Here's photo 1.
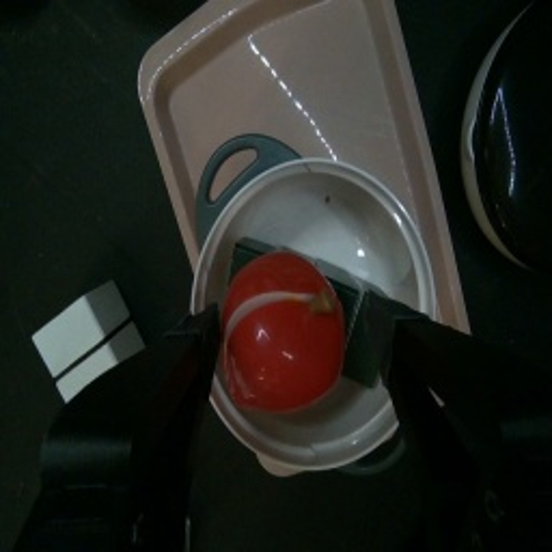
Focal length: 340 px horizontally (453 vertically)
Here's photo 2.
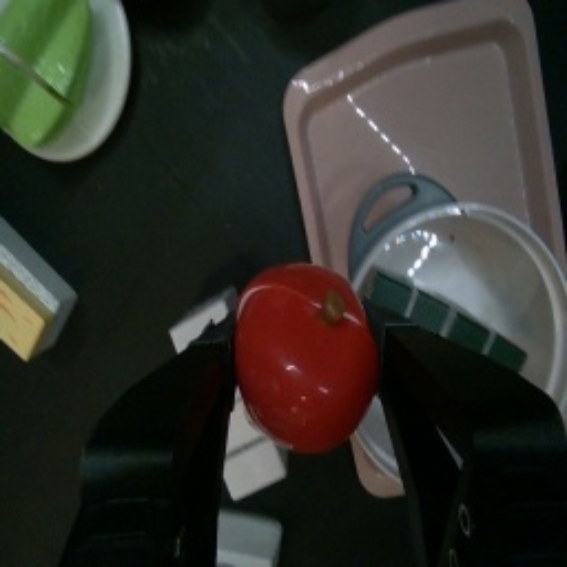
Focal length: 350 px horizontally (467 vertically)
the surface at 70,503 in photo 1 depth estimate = 6.9 centimetres
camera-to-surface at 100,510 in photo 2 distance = 7.0 centimetres
